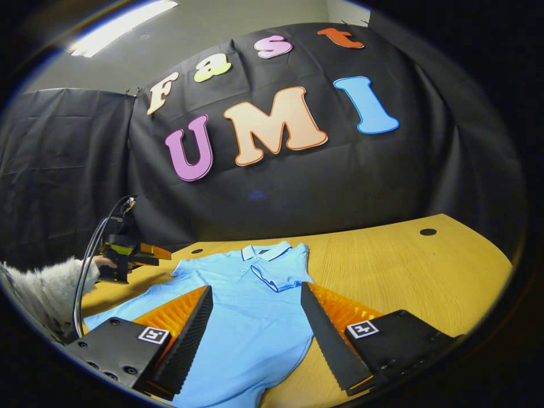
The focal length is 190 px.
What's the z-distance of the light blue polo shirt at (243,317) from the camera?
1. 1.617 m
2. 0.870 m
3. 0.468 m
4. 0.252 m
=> 4. 0.252 m
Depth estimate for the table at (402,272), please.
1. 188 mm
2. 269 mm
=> 2. 269 mm
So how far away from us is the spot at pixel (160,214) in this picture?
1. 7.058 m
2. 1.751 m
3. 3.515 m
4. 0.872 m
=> 4. 0.872 m
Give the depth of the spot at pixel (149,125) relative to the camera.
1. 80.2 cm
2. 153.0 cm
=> 1. 80.2 cm
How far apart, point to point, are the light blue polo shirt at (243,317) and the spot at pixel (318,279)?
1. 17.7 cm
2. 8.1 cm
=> 1. 17.7 cm
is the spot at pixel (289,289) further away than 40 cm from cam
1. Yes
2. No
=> 2. No
